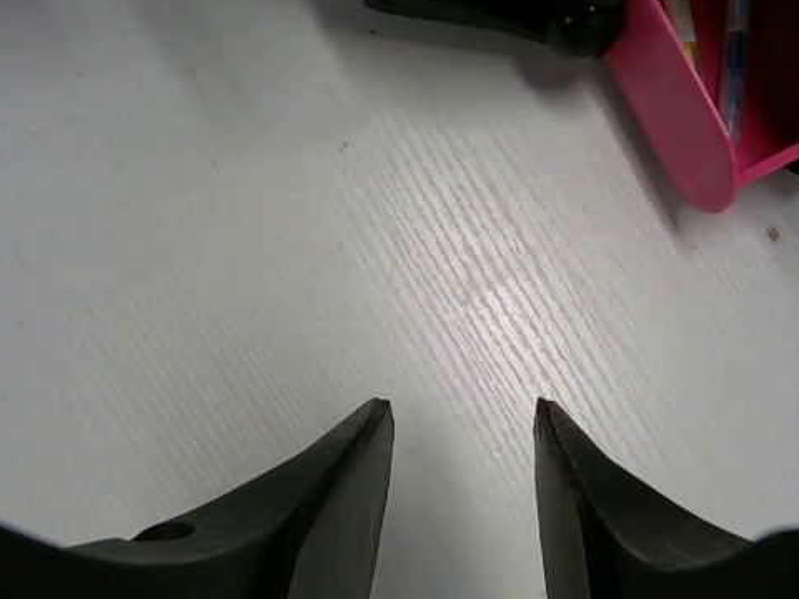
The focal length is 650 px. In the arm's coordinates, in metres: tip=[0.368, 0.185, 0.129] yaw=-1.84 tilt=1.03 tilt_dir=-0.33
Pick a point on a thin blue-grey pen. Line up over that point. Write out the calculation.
Thin blue-grey pen: pixel (734, 50)
Where the gripper would land: (445, 425)
Offset right in the image ≈ 0.116 m
Offset up in the image ≈ 0.152 m
Image right, in the arm's axes = (cos(yaw), sin(yaw)) = (cos(-1.84), sin(-1.84)) = (-0.266, -0.964)
Image up, in the arm's axes = (-sin(yaw), cos(yaw)) = (0.964, -0.266)
Move = offset right * image right + offset up * image up = 0.116 * (-0.266, -0.964) + 0.152 * (0.964, -0.266) = (0.116, -0.152) m
Target = tip + move = (0.368, 0.185) + (0.116, -0.152) = (0.484, 0.033) m
Length of the move = sqrt(0.116^2 + (-0.152)^2) = 0.191 m
Lined up to begin with (within 0.02 m)? 0.191 >= 0.02, so no
